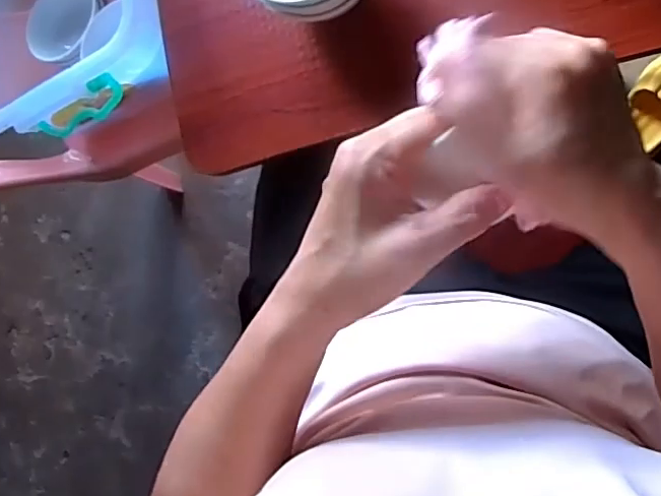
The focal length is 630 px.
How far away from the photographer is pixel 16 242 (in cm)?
125.7

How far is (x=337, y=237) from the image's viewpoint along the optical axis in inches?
11.34

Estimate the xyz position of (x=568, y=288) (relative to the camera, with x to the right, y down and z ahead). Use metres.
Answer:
(0.199, 0.037, 0.501)

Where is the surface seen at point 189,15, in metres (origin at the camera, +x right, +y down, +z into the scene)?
(-0.134, -0.205, 0.531)

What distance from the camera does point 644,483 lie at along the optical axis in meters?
0.263

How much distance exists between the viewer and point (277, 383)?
0.328m

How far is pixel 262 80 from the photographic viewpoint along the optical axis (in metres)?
0.516

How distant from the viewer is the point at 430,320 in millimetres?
434

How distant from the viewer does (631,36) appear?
434 mm

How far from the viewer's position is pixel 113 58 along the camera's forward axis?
0.496 meters

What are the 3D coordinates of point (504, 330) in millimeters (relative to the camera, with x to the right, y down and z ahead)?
(115, 57, 405)

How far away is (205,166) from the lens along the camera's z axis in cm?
53.2
